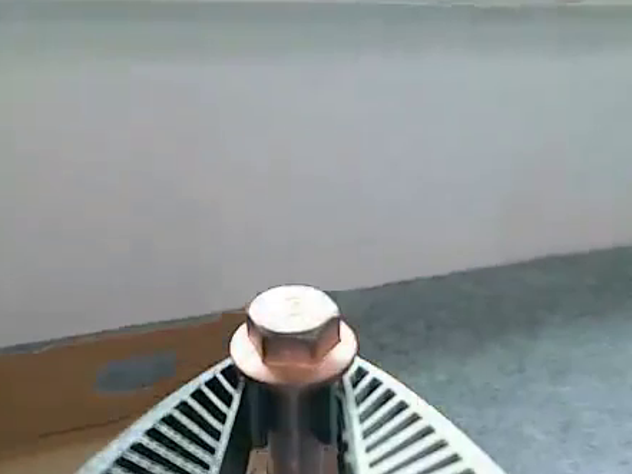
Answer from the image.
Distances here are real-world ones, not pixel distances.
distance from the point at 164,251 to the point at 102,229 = 4.9 cm
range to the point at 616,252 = 70.9 cm
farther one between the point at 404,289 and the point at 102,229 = the point at 404,289
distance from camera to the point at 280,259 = 52.5 cm
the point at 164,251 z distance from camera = 47.7 cm
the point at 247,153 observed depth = 46.7 cm
